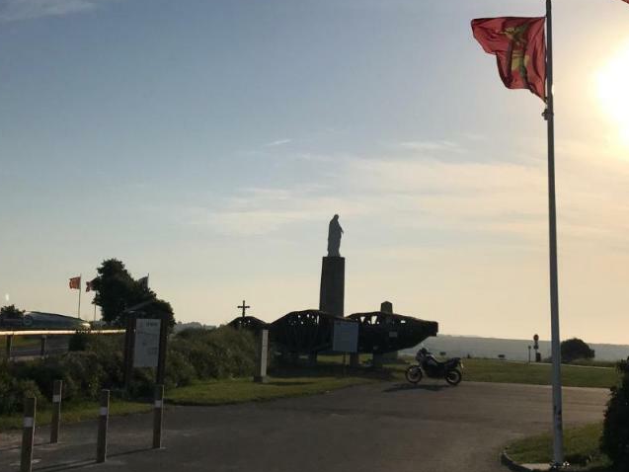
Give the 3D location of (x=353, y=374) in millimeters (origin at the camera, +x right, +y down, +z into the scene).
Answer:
(1826, 6485, 41102)

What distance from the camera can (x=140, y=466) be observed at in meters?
14.7

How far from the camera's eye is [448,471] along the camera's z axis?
1509 centimetres

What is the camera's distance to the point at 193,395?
91.8 ft

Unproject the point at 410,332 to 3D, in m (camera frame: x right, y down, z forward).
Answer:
(4.84, 4.83, 43.93)

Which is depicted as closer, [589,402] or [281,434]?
[281,434]

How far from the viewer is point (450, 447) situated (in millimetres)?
18072

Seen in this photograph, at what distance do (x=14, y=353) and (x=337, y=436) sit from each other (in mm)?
16573

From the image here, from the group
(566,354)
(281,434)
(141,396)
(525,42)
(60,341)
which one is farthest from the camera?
(566,354)

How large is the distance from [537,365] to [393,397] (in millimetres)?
24105

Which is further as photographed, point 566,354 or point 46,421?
point 566,354

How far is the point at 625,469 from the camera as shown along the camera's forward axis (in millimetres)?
14390

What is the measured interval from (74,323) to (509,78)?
68259 millimetres

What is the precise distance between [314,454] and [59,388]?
16.3 feet

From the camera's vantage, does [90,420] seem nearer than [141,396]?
Yes

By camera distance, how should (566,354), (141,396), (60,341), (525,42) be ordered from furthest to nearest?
1. (566,354)
2. (60,341)
3. (141,396)
4. (525,42)

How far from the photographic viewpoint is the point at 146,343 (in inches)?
917

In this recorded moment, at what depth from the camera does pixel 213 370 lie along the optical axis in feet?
116

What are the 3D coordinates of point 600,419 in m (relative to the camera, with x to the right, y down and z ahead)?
(7.56, 4.82, 22.97)

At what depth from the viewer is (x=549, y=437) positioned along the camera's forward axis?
18.9 meters

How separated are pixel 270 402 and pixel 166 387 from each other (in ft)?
14.2

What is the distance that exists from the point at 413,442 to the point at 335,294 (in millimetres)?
31467

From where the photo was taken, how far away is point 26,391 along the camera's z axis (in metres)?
21.7
